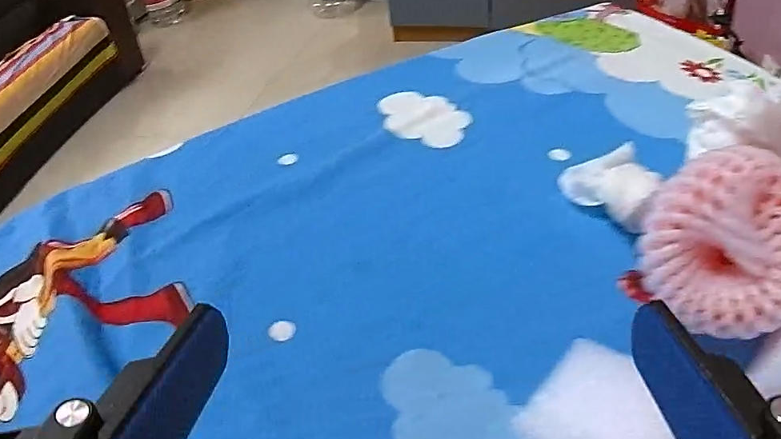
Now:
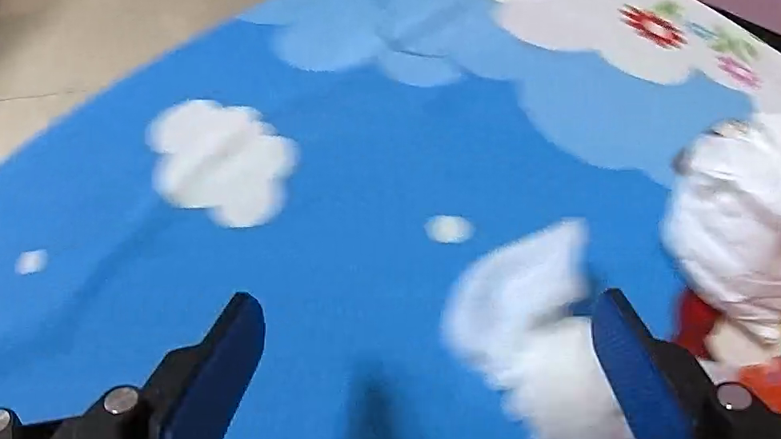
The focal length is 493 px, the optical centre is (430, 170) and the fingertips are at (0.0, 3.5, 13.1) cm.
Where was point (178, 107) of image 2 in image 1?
[394, 95]
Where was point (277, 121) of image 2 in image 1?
[458, 104]
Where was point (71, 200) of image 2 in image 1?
[318, 133]
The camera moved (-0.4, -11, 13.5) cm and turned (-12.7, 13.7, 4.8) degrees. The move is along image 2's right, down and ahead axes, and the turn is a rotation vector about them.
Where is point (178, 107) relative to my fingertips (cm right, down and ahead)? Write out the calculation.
In image 1: (394, 95)
Lens distortion: significant, but it mostly cancels in the depth
Without the rotation = (394, 95) rotated by (12.7, -13.7, -4.8) degrees = (252, -21)
Parallax in y = -21 - 107 = -128 px
Pixels from centre = -21 - 170 = -191 px
Depth = (focal length · move down - pixels from centre · move ahead) / parallax = (493 · (-11) - (-191) · 13.5) / (-128) = (-5423 - (-2578.5)) / (-128) = -2844.5 / (-128) = 22.2 cm
Right of the camera ≈ -12.6 cm
Down from the camera ≈ -3.1 cm
Offset = (right, down, depth) - fingertips = (-12.6, -3.1, 22.2) - (0.0, 3.5, 13.1) = (-12.6, -6.6, 9.1) cm
Between the fingers? no
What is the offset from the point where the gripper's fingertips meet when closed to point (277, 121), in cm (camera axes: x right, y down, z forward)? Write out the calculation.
In image 1: (458, 104)
Lens distortion: small
Without the rotation = (458, 104) rotated by (12.7, -13.7, -4.8) degrees = (326, -12)
Parallax in y = -12 - 121 = -133 px
Pixels from centre = -12 - 170 = -182 px
Depth = (focal length · move down - pixels from centre · move ahead) / parallax = (493 · (-11) - (-182) · 13.5) / (-133) = (-5423 - (-2457)) / (-133) = -2966 / (-133) = 22.3 cm
Right of the camera ≈ -7.2 cm
Down from the camera ≈ -2.3 cm
Offset = (right, down, depth) - fingertips = (-7.2, -2.3, 22.3) - (0.0, 3.5, 13.1) = (-7.2, -5.8, 9.2) cm
Between the fingers? no
